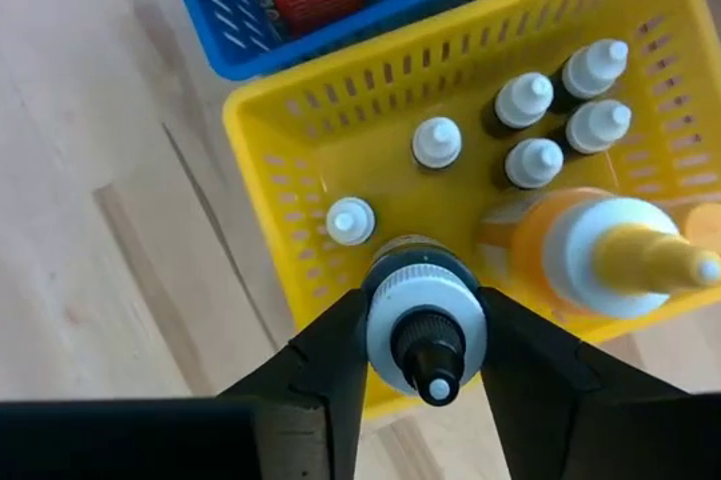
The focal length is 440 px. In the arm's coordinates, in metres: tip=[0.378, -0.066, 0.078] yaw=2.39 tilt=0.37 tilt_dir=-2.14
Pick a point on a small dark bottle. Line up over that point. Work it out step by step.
Small dark bottle: pixel (423, 327)
Where the gripper would land: (431, 311)
Offset right in the image ≈ -0.002 m
Offset up in the image ≈ 0.001 m
Image right, in the arm's axes = (cos(yaw), sin(yaw)) = (cos(2.39), sin(2.39)) = (-0.731, 0.683)
Image up, in the arm's axes = (-sin(yaw), cos(yaw)) = (-0.683, -0.731)
Move = offset right × image right + offset up × image up = -0.002 × (-0.731, 0.683) + 0.001 × (-0.683, -0.731) = (0.001, -0.002) m
New position = tip + move = (0.378, -0.066) + (0.001, -0.002) = (0.379, -0.068) m
Distance to move = √(0.001² + (-0.002)²) = 0.002 m
Lined up before the move (within 0.02 m)? 0.002 < 0.02, so yes
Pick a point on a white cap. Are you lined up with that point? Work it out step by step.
White cap: pixel (381, 318)
Where the gripper would land: (431, 311)
Offset right in the image ≈ -0.011 m
Offset up in the image ≈ 0.002 m
Image right, in the arm's axes = (cos(yaw), sin(yaw)) = (cos(2.39), sin(2.39)) = (-0.731, 0.683)
Image up, in the arm's axes = (-sin(yaw), cos(yaw)) = (-0.683, -0.731)
Move = offset right × image right + offset up × image up = -0.011 × (-0.731, 0.683) + 0.002 × (-0.683, -0.731) = (0.007, -0.009) m
New position = tip + move = (0.378, -0.066) + (0.007, -0.009) = (0.385, -0.075) m
Distance to move = √(0.007² + (-0.009)²) = 0.011 m
Lined up (within 0.02 m)? 0.011 < 0.02, so yes
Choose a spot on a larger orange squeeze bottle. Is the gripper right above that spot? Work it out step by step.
Larger orange squeeze bottle: pixel (605, 254)
Where the gripper would land: (431, 311)
Offset right in the image ≈ 0.035 m
Offset up in the image ≈ 0.015 m
Image right, in the arm's axes = (cos(yaw), sin(yaw)) = (cos(2.39), sin(2.39)) = (-0.731, 0.683)
Image up, in the arm's axes = (-sin(yaw), cos(yaw)) = (-0.683, -0.731)
Move = offset right × image right + offset up × image up = 0.035 × (-0.731, 0.683) + 0.015 × (-0.683, -0.731) = (-0.036, 0.013) m
New position = tip + move = (0.378, -0.066) + (-0.036, 0.013) = (0.342, -0.053) m
Distance to move = √((-0.036)² + 0.013²) = 0.038 m
Lined up (within 0.02 m)? 0.038 ≥ 0.02, so no
